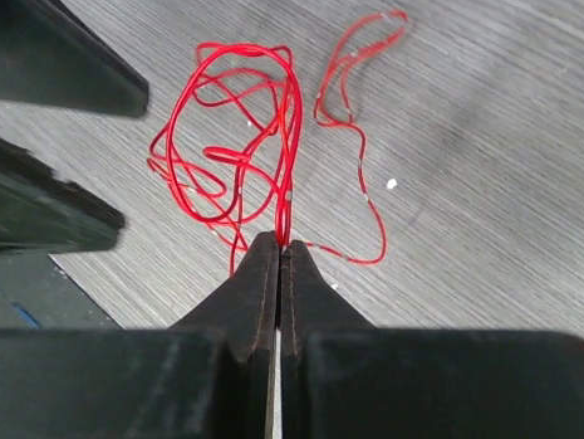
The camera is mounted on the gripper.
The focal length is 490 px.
Is it the case that pixel (189,160) lies farther from the camera than pixel (374,198)? (yes/no)
yes

the depth at pixel (540,255)?
roughly 20.7 centimeters

Pixel (314,127) and pixel (480,93): which of them is farther from the lens?
pixel (314,127)

What's farther from the viewpoint: pixel (425,116) or pixel (177,63)?
pixel (177,63)

Find the real distance, not the image one, between pixel (540,255) and pixel (177,63).
roughly 20.3 centimeters

